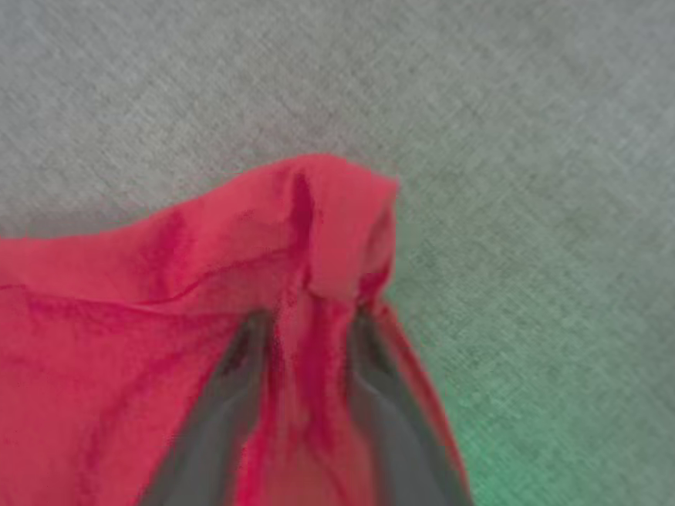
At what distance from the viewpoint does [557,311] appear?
3.67 inches

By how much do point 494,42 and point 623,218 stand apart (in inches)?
1.92

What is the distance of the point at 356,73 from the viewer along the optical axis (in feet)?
0.290

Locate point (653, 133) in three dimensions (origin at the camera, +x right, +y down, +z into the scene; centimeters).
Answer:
(6.9, -2.6, 8.9)

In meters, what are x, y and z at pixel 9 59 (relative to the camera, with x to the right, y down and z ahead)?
(-0.083, -0.050, 0.087)

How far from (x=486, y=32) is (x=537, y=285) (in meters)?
0.058

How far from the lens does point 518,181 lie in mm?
91

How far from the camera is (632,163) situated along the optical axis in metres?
0.089

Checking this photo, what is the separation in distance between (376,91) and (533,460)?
0.311ft

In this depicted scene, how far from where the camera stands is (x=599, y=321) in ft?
0.306

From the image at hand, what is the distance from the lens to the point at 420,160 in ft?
0.297

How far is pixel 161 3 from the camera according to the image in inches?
3.41

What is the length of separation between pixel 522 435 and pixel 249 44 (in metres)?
0.113

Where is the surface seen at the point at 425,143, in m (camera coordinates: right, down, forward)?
(0.020, -0.025, 0.090)

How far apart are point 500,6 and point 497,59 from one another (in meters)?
0.012

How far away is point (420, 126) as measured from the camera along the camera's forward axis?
90 mm

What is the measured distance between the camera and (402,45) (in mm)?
88
